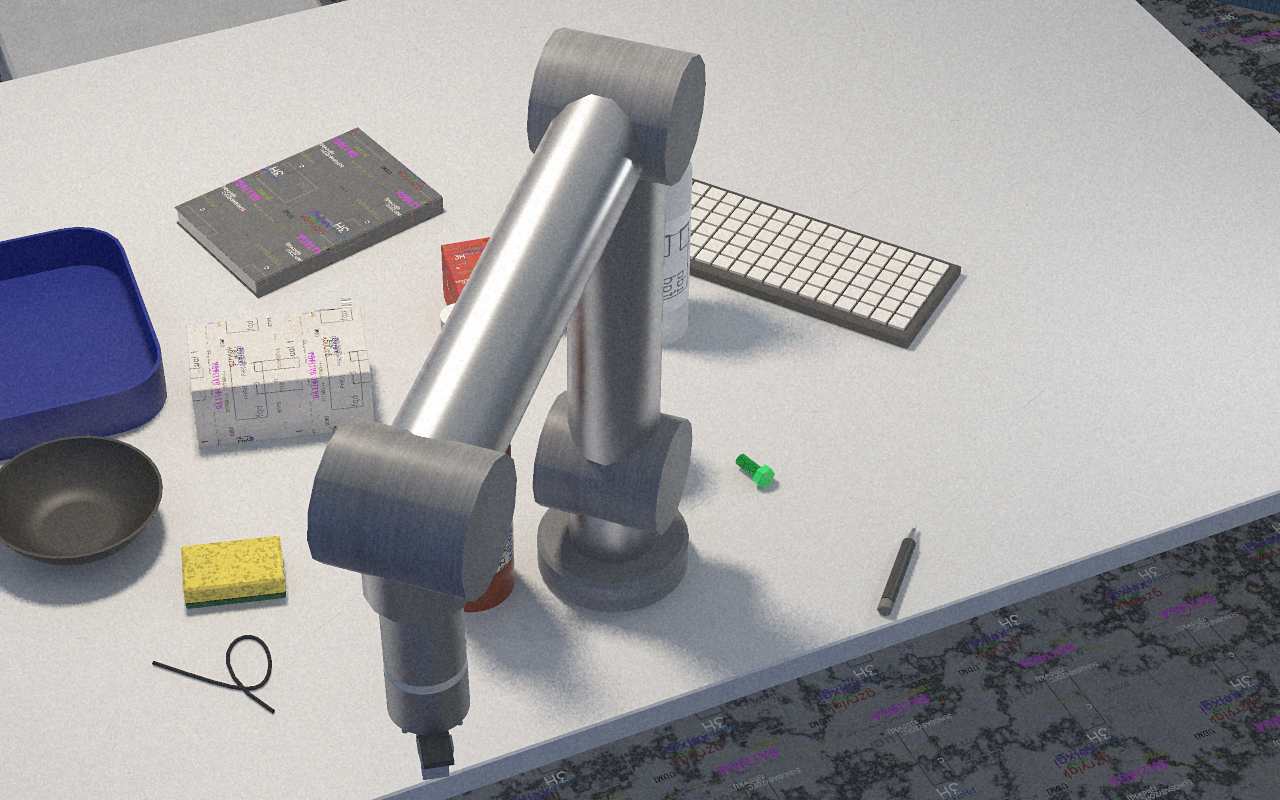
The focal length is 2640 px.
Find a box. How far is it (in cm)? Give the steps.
Pixel: (278, 376)
Edge pixels: (191, 386), (369, 366)
Size in the image = sqrt((369 - 191)**2 + (386 - 366)**2) = 179 px
Real size ~ 16.1 cm
Depth = focal length * real size / size in the image = 2640 * 16.1 / 179 = 237.5 cm
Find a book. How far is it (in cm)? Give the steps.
Pixel: (308, 211)
Edge pixels: (211, 254), (408, 169)
Size in the image = sqrt((408 - 211)**2 + (254 - 169)**2) = 215 px
Real size ~ 22.6 cm
Depth = focal length * real size / size in the image = 2640 * 22.6 / 215 = 277.5 cm
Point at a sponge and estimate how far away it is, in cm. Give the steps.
Pixel: (233, 572)
Edge pixels: (183, 577), (282, 566)
Size in the image = sqrt((282 - 183)**2 + (577 - 566)**2) = 100 px
Real size ~ 8.5 cm
Depth = focal length * real size / size in the image = 2640 * 8.5 / 100 = 224.4 cm
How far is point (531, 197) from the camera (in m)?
1.89
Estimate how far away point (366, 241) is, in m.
2.63
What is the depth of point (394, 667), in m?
1.82
